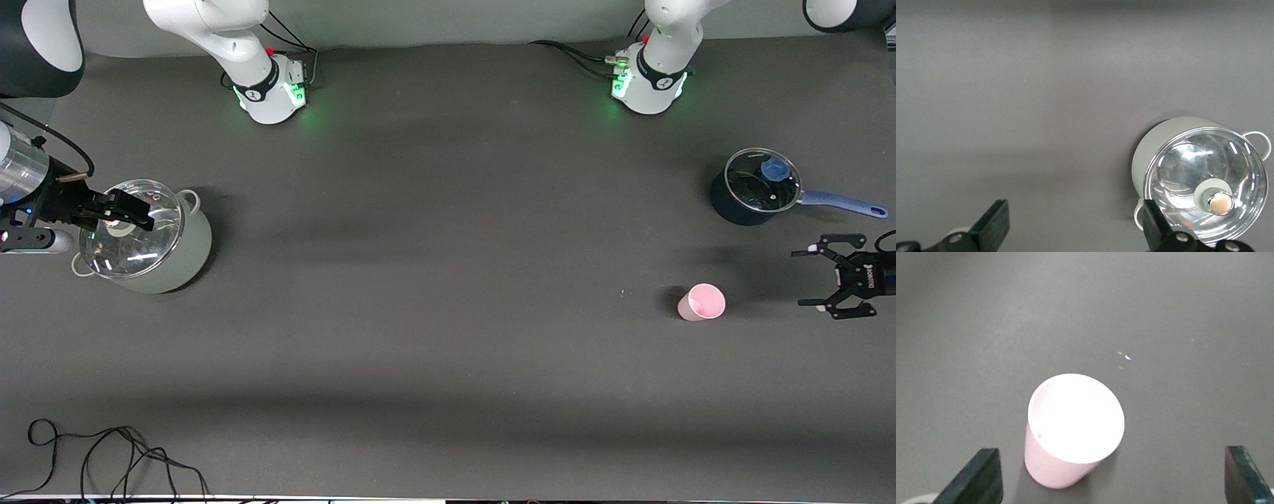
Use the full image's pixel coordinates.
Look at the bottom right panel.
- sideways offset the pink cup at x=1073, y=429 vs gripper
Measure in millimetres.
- 48 millimetres to the left
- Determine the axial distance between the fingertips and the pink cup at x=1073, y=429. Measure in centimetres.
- 17.5 centimetres
